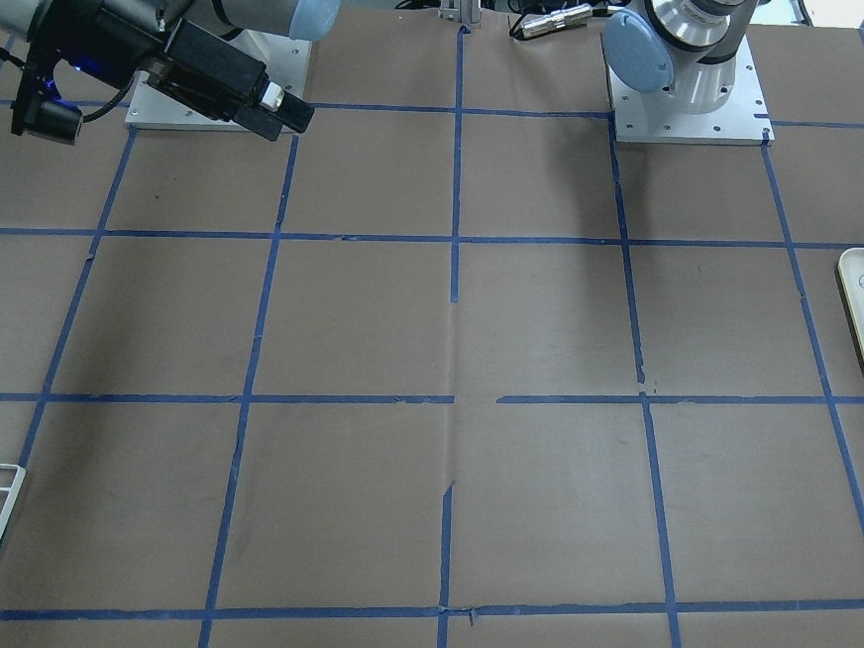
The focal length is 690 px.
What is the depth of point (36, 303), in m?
0.891
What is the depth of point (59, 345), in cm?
86.4
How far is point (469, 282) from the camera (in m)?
0.938
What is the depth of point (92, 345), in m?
0.867
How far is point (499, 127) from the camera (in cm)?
108.3
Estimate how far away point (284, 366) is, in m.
0.866
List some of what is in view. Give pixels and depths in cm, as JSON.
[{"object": "silver metal cylinder connector", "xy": [575, 16], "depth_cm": 119.6}]
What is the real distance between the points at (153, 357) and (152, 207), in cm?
23.9
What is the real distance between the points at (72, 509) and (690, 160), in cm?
93.6
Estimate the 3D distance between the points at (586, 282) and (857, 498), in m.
0.420
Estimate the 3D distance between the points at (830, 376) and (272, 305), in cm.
73.3
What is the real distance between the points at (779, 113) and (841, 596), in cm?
72.9
